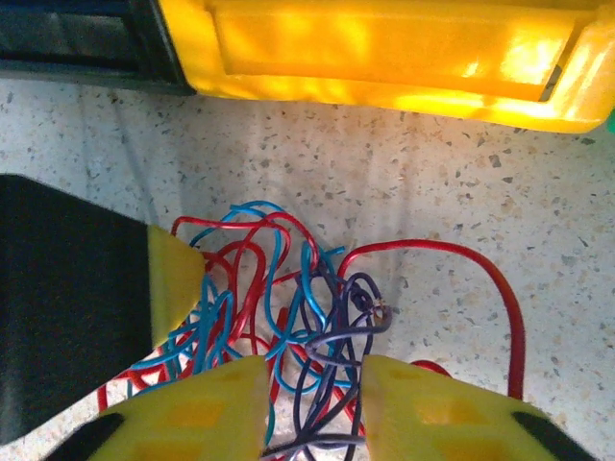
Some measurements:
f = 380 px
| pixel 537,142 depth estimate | 5 in |
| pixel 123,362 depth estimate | 4 in |
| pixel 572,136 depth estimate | 5 in |
